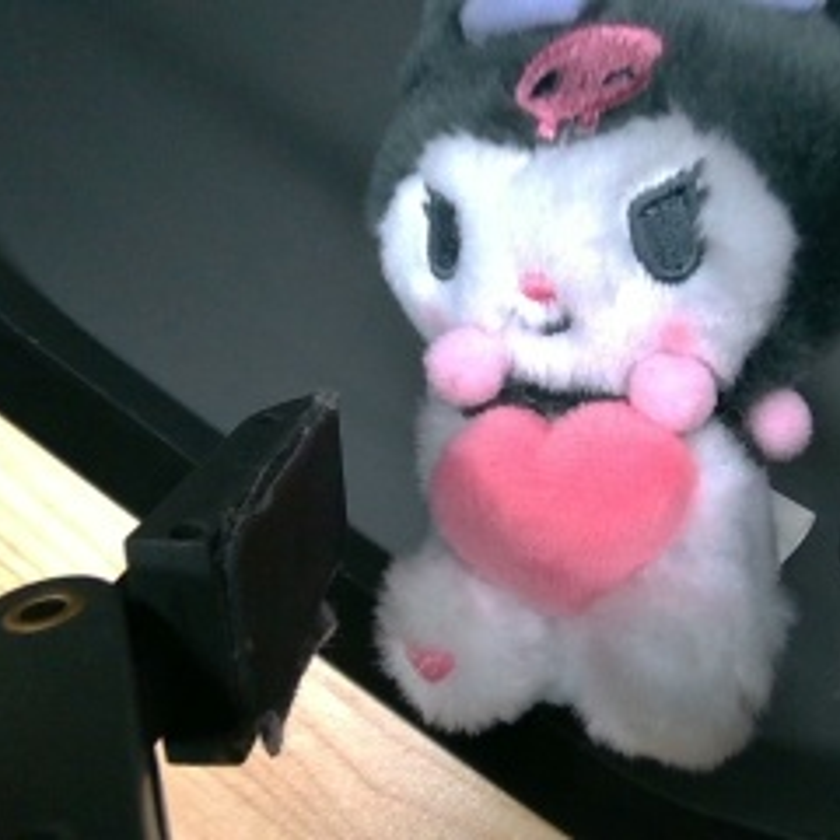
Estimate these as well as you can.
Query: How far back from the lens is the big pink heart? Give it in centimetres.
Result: 8.7
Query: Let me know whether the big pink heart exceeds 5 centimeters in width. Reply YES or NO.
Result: NO.
